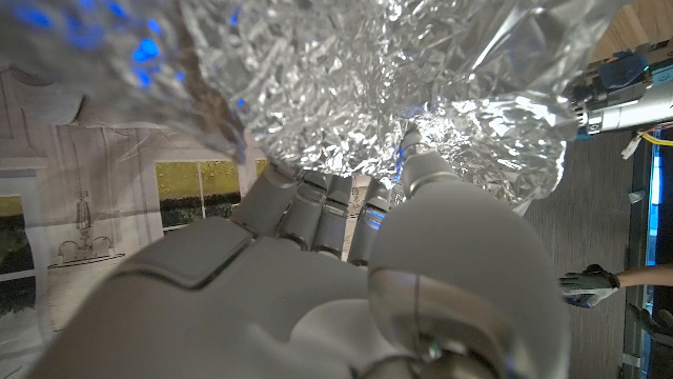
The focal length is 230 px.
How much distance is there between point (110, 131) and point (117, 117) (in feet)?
0.087

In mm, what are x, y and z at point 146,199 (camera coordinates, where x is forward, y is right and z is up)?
(460, -382, -3)

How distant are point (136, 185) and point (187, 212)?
97 mm

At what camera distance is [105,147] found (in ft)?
1.441

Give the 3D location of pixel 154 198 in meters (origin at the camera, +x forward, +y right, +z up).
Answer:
(0.466, -0.372, -0.001)

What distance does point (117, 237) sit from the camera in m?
0.441

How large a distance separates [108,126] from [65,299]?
29.5 centimetres

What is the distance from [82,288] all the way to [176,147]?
284 mm

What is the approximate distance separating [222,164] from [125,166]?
0.165m

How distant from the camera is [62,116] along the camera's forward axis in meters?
0.409

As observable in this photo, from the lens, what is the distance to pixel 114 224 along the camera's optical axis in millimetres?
439

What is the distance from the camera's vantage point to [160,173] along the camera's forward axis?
47.0 cm

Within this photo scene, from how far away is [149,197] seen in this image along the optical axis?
1.519ft

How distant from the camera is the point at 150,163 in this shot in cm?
46.3

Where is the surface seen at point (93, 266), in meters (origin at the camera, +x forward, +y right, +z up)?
(0.428, -0.453, -0.117)

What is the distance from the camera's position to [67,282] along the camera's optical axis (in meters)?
0.415

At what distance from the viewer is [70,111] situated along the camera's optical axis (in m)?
0.414

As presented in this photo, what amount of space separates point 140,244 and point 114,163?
15.0 cm
